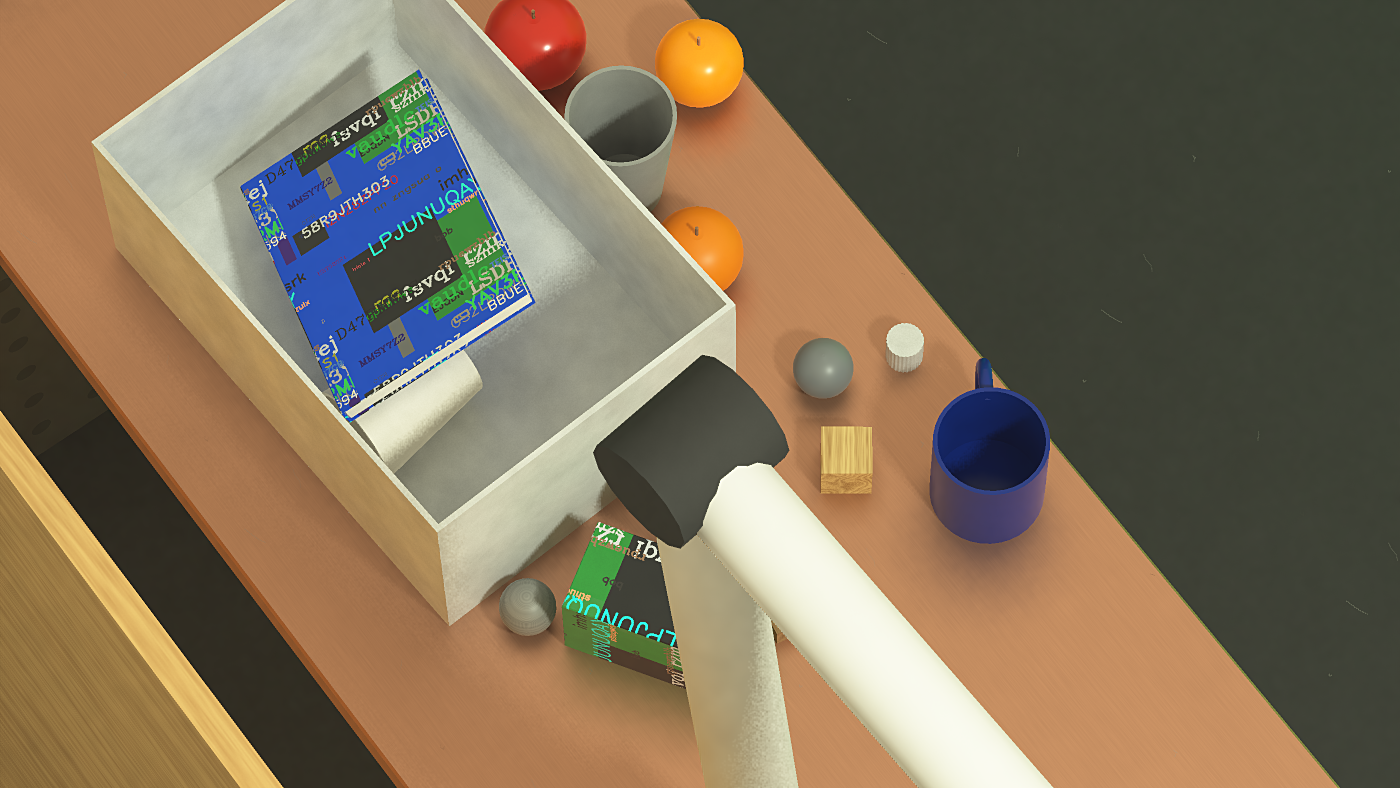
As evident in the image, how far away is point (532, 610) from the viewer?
4.043m

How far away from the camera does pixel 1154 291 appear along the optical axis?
16.981ft

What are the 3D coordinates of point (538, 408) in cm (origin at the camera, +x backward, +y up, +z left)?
(-414.2, -1.0, 11.4)

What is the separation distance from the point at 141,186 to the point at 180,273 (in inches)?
3.85

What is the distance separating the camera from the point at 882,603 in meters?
3.304

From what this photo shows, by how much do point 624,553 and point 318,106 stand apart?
17.54 inches

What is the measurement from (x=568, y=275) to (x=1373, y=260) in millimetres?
1216

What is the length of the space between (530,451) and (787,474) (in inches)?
7.14

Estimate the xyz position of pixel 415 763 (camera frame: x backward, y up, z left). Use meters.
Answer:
(-4.038, -0.254, 0.195)

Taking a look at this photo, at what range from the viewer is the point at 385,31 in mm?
4227

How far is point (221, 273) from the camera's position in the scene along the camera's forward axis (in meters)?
4.187

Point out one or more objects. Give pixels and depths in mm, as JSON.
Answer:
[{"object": "book", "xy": [386, 246], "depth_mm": 4094}, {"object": "cap", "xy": [904, 347], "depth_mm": 4133}]

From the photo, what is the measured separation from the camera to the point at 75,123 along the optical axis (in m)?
4.239

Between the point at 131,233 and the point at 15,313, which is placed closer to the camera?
the point at 131,233

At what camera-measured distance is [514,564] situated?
4076mm

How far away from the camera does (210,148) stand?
4.173 meters

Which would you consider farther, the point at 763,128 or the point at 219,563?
the point at 219,563

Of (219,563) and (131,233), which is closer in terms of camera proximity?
(131,233)
